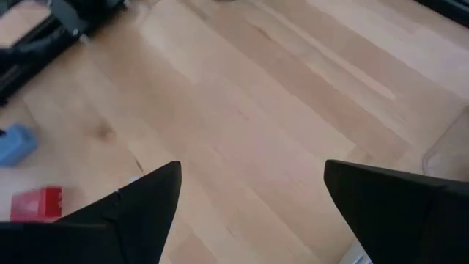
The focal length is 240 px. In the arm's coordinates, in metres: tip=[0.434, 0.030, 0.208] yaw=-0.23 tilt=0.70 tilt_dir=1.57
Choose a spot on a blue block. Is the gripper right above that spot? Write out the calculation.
Blue block: pixel (18, 143)
Where the gripper would land: (273, 196)
Offset right in the picture ≈ -0.394 m
Offset up in the picture ≈ 0.081 m
Picture right, in the arm's axes = (cos(yaw), sin(yaw)) = (cos(-0.23), sin(-0.23)) = (0.974, -0.228)
Picture up, in the arm's axes = (-sin(yaw), cos(yaw)) = (0.228, 0.974)
Move = offset right × picture right + offset up × picture up = -0.394 × (0.974, -0.228) + 0.081 × (0.228, 0.974) = (-0.365, 0.169) m
Goal = tip + move = (0.434, 0.030) + (-0.365, 0.169) = (0.069, 0.199) m
Distance to move = √((-0.365)² + 0.169²) = 0.402 m
Lined up (within 0.02 m)? 0.402 ≥ 0.02, so no
